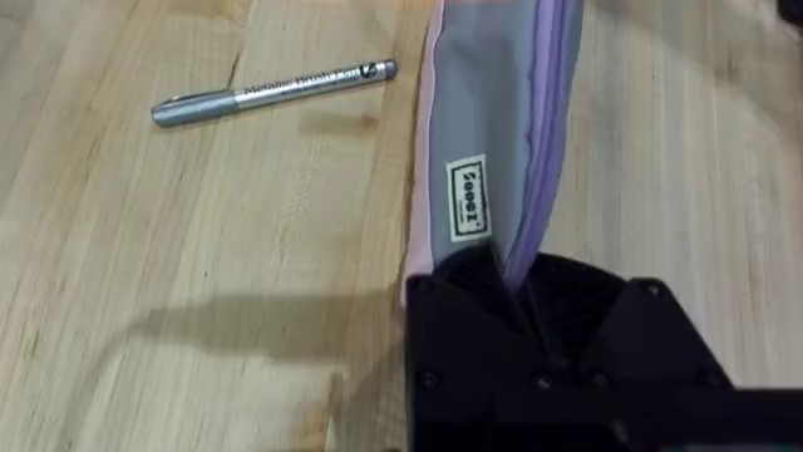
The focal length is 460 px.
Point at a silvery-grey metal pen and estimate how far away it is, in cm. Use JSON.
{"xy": [188, 108], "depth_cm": 25.4}
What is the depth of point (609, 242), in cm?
28.3
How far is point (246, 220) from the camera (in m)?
0.252
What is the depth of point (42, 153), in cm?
24.4
